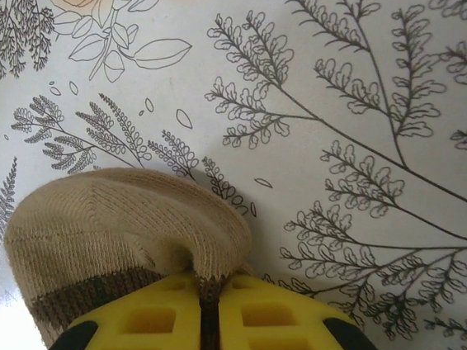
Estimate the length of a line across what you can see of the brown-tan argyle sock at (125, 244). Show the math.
Actual span ≈ 6.6 cm
Edges: (13, 271), (241, 217)
Apparent span = sqrt((241 - 13)^2 + (271 - 217)^2) = 234 px
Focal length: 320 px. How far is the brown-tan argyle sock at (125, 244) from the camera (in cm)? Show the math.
Distance from the camera = focal length * actual span / apparent span = 320 * 6.6 / 234 = 9.0 cm
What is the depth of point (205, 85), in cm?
8.9
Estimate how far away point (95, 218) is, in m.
0.09
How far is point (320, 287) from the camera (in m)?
0.08
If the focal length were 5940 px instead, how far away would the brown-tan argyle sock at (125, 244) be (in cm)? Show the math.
Distance from the camera = focal length * actual span / apparent span = 5940 * 6.6 / 234 = 167.5 cm
